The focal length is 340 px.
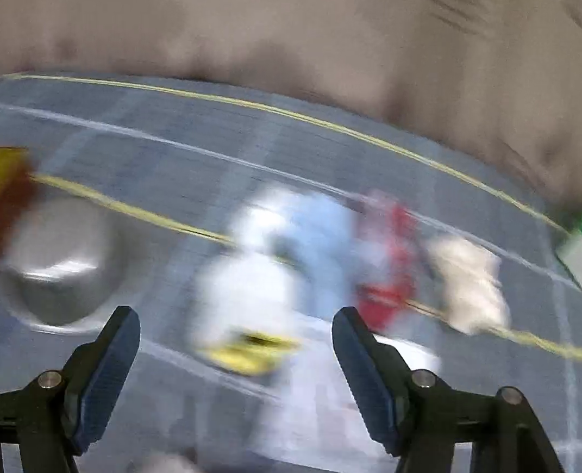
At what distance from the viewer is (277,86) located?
1.441 feet

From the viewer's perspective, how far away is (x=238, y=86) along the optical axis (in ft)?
1.467

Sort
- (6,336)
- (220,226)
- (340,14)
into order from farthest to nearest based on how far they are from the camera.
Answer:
(340,14) > (220,226) > (6,336)

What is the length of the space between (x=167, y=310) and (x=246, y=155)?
202mm

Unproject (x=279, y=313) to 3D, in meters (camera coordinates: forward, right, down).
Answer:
(0.200, -0.006, 0.047)

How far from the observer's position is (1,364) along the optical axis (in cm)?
16.2

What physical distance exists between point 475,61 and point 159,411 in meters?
0.494

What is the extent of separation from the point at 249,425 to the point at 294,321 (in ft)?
0.242

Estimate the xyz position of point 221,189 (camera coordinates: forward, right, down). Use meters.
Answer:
(0.323, -0.068, -0.047)

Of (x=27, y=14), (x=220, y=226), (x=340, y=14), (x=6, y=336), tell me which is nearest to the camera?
(x=6, y=336)

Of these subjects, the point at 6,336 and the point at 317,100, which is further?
the point at 317,100

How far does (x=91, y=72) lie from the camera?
0.464m

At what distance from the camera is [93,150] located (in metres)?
0.329

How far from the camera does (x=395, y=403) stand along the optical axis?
2.75 inches

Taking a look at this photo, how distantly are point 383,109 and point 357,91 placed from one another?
1.73 inches

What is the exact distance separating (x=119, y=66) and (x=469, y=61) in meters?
0.534

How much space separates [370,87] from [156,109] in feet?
0.961

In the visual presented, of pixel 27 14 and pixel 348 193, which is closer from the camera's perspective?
pixel 348 193

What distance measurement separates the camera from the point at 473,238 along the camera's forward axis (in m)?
0.344

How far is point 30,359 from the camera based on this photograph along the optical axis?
17.4 centimetres

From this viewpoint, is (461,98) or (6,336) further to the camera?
(461,98)

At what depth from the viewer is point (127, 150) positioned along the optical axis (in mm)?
339

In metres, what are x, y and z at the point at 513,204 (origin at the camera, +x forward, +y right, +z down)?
(0.406, 0.326, -0.042)
